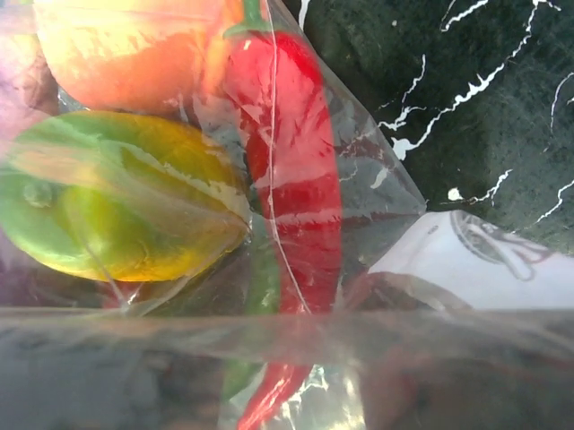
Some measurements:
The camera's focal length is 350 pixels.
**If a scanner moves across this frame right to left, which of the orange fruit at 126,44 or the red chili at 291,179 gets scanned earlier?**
the red chili

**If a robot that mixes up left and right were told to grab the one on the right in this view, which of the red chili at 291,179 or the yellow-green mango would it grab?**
the yellow-green mango

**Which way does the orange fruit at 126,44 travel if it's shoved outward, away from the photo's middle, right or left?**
left

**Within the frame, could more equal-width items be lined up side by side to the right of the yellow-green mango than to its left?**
yes

